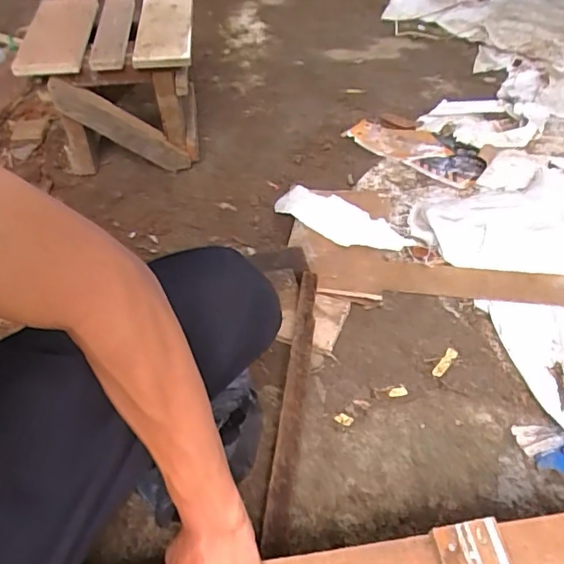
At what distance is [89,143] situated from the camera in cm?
102.4

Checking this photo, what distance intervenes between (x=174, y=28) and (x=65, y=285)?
2.665 ft

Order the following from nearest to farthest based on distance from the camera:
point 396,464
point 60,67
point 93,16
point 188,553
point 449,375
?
1. point 188,553
2. point 396,464
3. point 449,375
4. point 60,67
5. point 93,16

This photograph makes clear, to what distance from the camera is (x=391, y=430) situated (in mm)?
706

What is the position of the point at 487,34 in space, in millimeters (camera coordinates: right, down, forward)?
(614, -739, 1508)

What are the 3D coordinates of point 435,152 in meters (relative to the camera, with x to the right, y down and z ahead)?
(0.340, -0.288, 1.131)

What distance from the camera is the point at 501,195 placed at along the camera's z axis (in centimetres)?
95.6

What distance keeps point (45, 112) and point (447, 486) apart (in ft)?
3.698

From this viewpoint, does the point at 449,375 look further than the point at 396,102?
No

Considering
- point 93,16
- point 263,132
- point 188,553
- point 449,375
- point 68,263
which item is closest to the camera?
point 68,263

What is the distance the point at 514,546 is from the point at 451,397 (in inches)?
10.48

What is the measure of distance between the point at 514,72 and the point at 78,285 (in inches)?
53.52

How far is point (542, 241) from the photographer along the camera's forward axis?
871 millimetres

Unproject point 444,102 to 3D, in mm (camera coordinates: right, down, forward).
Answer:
(391, -434, 1225)

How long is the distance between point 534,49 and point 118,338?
1.477 metres

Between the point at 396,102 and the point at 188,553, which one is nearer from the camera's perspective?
the point at 188,553

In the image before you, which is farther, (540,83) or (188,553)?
(540,83)

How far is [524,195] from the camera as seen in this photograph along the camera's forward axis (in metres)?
0.957

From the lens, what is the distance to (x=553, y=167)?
3.368 feet

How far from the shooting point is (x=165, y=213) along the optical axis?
1.035 m

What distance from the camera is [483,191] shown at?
3.339 ft

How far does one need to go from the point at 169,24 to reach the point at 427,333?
2.460 ft

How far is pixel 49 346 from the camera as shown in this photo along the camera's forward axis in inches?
16.24
